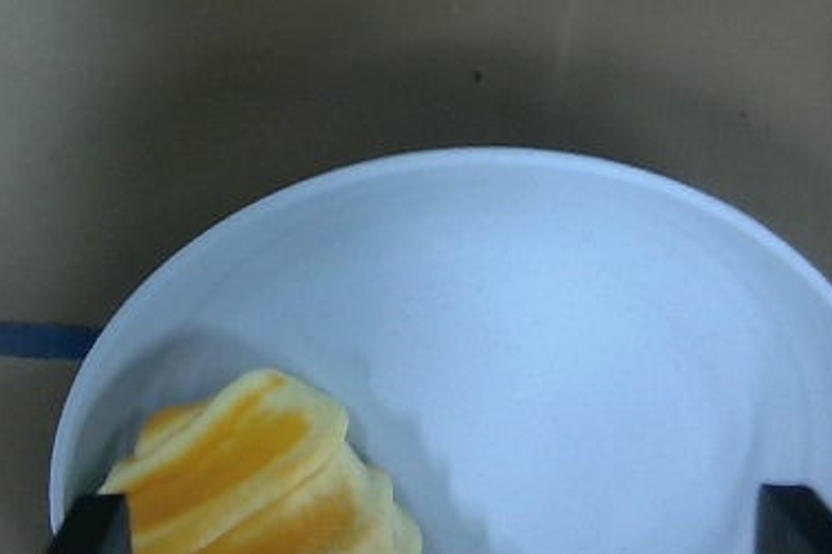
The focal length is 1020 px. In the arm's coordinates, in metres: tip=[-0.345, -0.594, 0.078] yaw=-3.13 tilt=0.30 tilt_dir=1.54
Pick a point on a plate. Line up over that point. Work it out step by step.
Plate: at (577, 356)
Where the gripper would land: (412, 253)
Offset right in the image ≈ 0.040 m
Offset up in the image ≈ -0.028 m
Image right, in the arm's axes = (cos(yaw), sin(yaw)) = (cos(-3.13), sin(-3.13)) = (-1.000, -0.012)
Image up, in the arm's axes = (-sin(yaw), cos(yaw)) = (0.012, -1.000)
Move = offset right · image right + offset up · image up = 0.040 · (-1.000, -0.012) + (-0.028) · (0.012, -1.000) = (-0.040, 0.028) m
Goal = tip + move = (-0.345, -0.594) + (-0.040, 0.028) = (-0.385, -0.566) m
Distance to move = √((-0.040)² + 0.028²) = 0.049 m
Lined up before the move (within 0.02 m)? 0.049 ≥ 0.02, so no
